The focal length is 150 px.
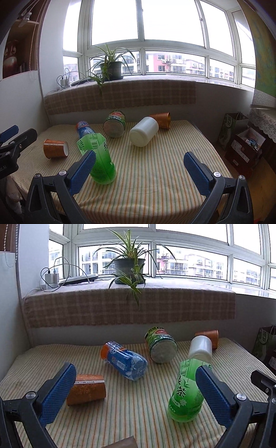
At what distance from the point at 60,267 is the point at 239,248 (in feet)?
6.361

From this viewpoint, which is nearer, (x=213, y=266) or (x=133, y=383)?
(x=133, y=383)

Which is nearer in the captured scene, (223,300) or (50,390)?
(50,390)

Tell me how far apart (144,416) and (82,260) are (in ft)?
4.333

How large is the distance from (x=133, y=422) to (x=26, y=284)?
0.672m

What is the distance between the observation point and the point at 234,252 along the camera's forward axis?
46.64 inches

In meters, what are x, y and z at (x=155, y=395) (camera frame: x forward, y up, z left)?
(0.316, -0.139, -0.042)

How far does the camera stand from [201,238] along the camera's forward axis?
1107mm

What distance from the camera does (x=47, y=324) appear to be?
0.514 meters

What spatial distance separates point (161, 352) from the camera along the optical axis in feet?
1.349

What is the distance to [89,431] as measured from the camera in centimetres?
21.9

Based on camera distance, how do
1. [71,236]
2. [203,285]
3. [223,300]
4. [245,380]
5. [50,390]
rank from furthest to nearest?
[71,236], [203,285], [223,300], [245,380], [50,390]

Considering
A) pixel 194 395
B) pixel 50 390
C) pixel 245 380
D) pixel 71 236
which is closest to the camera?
pixel 50 390

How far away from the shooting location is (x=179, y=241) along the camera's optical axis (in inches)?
43.81

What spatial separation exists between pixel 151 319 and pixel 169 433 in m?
0.415

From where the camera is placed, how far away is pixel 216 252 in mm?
1201

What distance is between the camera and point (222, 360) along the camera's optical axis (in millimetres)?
427

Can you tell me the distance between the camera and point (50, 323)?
51.3 cm

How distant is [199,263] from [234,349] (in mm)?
1162

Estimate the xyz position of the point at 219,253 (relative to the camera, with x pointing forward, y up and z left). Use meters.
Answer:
(1.204, 0.872, -0.899)

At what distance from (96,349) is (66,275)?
3.135 ft

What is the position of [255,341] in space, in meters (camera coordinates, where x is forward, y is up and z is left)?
(0.706, -0.056, -0.757)

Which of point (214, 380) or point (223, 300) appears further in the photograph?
point (223, 300)
